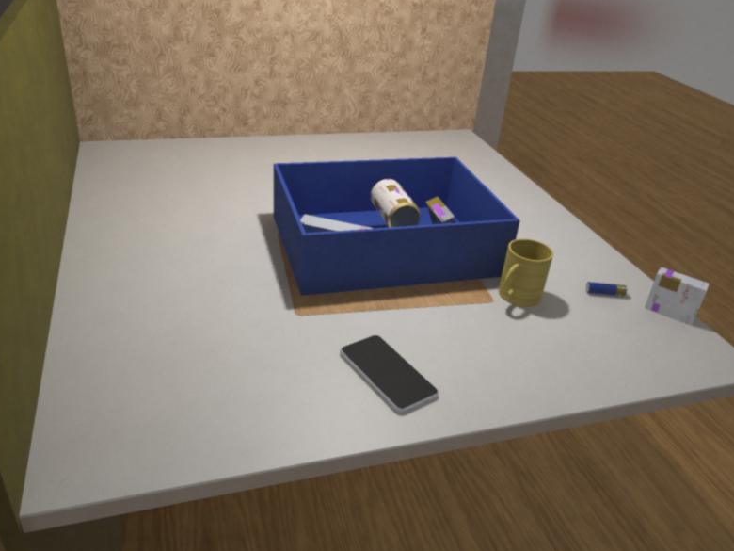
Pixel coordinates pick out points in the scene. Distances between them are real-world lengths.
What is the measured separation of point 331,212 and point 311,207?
0.157 ft

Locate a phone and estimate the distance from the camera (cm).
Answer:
(389, 373), 94.8 cm

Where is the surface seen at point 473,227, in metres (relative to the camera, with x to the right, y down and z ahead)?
(0.190, -0.086, 1.138)

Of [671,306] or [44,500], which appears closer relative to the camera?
[44,500]

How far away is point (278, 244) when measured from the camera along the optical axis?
4.125 feet

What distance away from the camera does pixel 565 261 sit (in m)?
1.291

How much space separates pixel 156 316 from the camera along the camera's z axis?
1.034 metres

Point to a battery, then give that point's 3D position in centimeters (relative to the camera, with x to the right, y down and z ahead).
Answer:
(606, 288), at (44.3, 2.4, 118.3)

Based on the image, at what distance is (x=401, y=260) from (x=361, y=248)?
0.082m

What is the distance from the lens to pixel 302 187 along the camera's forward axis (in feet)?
4.358

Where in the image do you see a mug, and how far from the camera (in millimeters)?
[525, 272], 1104 millimeters

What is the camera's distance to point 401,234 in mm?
1103

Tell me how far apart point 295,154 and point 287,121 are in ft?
0.481

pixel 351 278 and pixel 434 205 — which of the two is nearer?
pixel 351 278

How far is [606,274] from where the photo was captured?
1.260m

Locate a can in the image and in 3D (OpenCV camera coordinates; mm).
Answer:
(394, 204), at (52, -133, 1200)

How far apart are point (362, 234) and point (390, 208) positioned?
14.4cm

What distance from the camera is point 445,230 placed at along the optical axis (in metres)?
1.124

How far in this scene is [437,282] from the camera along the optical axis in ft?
3.878

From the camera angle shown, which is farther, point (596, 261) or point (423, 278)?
point (596, 261)

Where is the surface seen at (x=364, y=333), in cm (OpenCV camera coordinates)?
(-0.4, 9.4, 103.7)
